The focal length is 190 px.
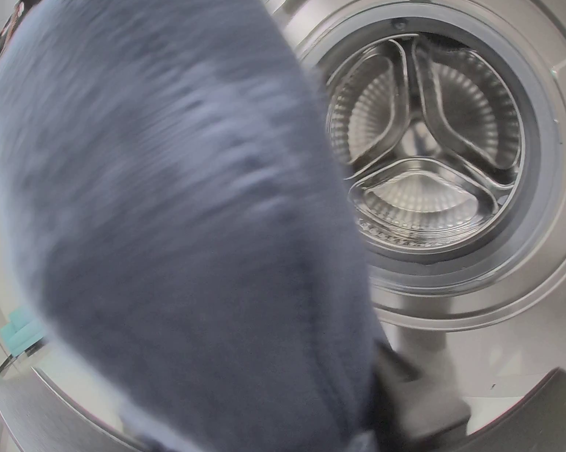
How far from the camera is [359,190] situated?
51.1 centimetres

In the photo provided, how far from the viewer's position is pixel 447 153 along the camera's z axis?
306 millimetres

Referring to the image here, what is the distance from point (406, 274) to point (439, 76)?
1.329ft

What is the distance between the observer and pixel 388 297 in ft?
0.769

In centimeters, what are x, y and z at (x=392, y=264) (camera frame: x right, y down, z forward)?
(15.6, 5.7, 24.6)

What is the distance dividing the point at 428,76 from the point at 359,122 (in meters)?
0.202

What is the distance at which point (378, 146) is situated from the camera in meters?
0.412

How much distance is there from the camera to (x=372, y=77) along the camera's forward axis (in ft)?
1.165

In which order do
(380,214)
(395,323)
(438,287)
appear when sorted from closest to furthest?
(438,287) → (395,323) → (380,214)

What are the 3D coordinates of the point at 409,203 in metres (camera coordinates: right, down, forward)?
(0.323, -0.057, 0.427)

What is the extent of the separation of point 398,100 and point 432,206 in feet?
0.869

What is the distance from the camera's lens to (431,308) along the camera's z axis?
0.635ft

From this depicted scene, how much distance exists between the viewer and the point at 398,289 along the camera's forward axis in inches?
8.70

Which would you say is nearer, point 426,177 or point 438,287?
point 438,287

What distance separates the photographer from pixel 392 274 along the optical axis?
0.225m

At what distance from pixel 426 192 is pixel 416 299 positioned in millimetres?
306
